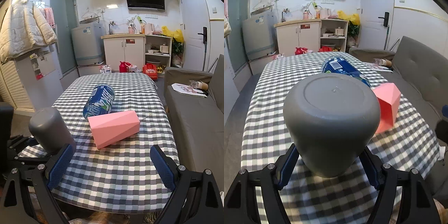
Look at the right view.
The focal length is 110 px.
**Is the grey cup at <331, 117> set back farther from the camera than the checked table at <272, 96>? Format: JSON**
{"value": false}

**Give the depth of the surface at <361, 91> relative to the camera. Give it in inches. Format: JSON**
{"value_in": 2.7}

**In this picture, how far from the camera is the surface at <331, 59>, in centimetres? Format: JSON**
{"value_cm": 20.9}

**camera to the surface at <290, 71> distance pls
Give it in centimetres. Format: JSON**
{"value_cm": 29.9}

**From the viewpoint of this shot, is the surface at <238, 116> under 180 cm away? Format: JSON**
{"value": true}

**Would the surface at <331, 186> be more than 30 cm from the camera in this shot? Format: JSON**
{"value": false}

